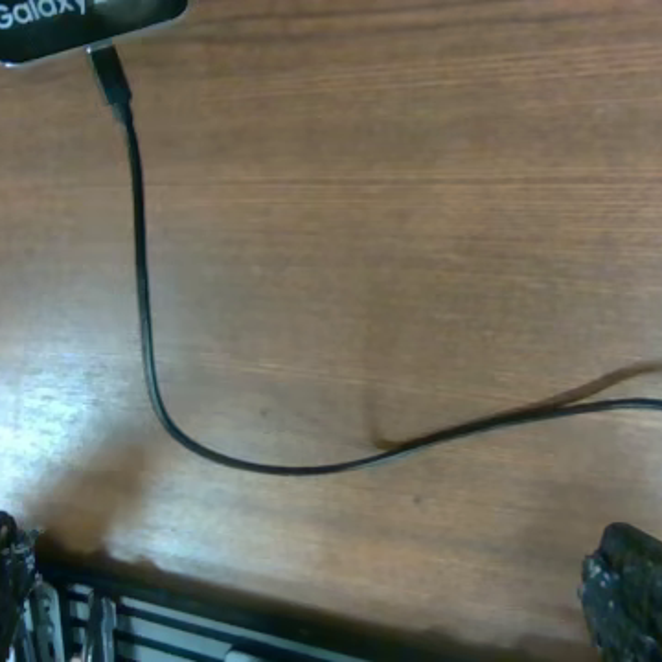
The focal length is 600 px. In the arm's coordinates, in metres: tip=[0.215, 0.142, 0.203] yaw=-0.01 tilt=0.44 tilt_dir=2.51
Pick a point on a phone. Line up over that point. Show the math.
Phone: pixel (30, 30)
Spot straight below the gripper: (471, 329)
Offset right in the picture ≈ -0.134 m
Offset up in the picture ≈ 0.114 m
Picture right, in the arm's axes = (cos(yaw), sin(yaw)) = (cos(-0.01), sin(-0.01)) = (1.000, -0.010)
Picture up, in the arm's axes = (-sin(yaw), cos(yaw)) = (0.010, 1.000)
Move = offset right × picture right + offset up × picture up = -0.134 × (1.000, -0.010) + 0.114 × (0.010, 1.000) = (-0.133, 0.115) m
Goal = tip + move = (0.215, 0.142) + (-0.133, 0.115) = (0.082, 0.257) m
Distance to move = √((-0.133)² + 0.115²) = 0.176 m
Lined up before the move (within 0.02 m)? 0.176 ≥ 0.02, so no
